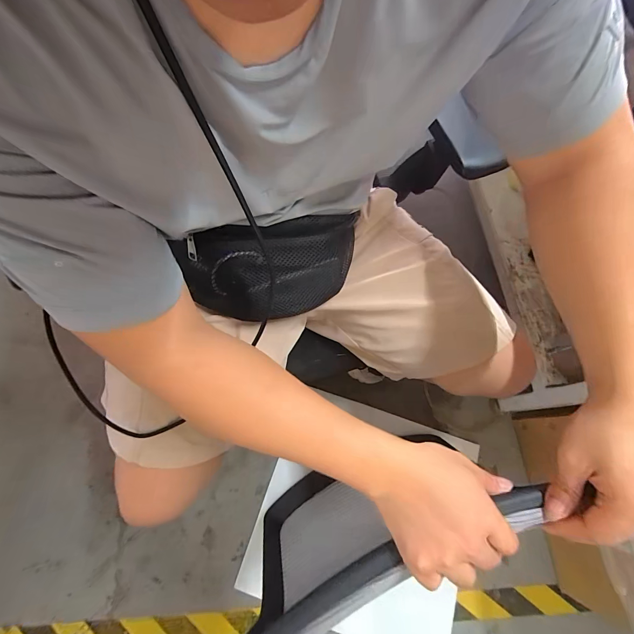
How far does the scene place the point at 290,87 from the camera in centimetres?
23.0

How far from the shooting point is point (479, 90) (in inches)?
10.85

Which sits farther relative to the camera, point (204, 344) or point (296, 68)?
point (204, 344)

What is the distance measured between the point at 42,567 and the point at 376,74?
1.185 m

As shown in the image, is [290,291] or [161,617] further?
[161,617]

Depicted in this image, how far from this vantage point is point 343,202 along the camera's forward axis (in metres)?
0.386

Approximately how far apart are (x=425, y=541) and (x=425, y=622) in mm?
728

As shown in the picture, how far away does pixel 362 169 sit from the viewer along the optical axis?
1.045 feet

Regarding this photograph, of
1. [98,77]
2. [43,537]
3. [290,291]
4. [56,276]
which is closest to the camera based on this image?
[98,77]

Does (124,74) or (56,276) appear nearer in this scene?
(124,74)

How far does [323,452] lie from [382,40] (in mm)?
320

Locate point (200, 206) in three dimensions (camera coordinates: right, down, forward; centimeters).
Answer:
(-10.4, -9.8, 28.2)

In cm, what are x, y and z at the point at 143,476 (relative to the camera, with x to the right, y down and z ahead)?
(-23.3, 21.4, 42.5)

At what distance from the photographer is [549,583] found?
2.428 feet

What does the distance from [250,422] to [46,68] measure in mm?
254

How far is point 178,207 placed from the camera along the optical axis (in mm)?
263

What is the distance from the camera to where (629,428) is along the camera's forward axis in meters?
0.273

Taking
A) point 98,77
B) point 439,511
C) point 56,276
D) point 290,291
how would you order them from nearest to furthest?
1. point 98,77
2. point 56,276
3. point 439,511
4. point 290,291

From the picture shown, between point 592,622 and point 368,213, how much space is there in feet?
3.292

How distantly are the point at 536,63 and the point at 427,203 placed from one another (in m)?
0.840

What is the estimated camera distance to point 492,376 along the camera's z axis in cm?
47.0

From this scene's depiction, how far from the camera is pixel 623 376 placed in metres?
0.282

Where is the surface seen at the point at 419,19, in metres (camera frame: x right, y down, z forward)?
(0.070, -0.203, 0.217)
